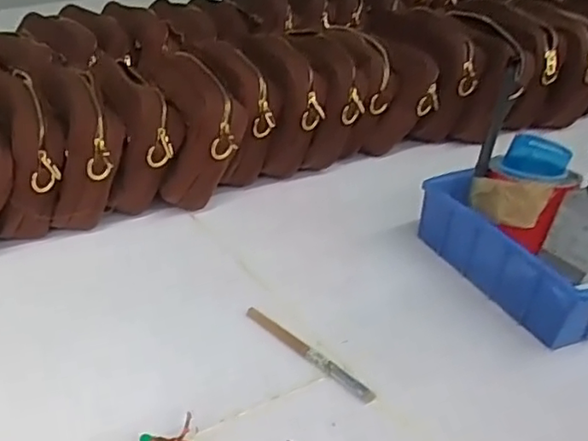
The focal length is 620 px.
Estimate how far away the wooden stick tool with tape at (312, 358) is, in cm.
49.2
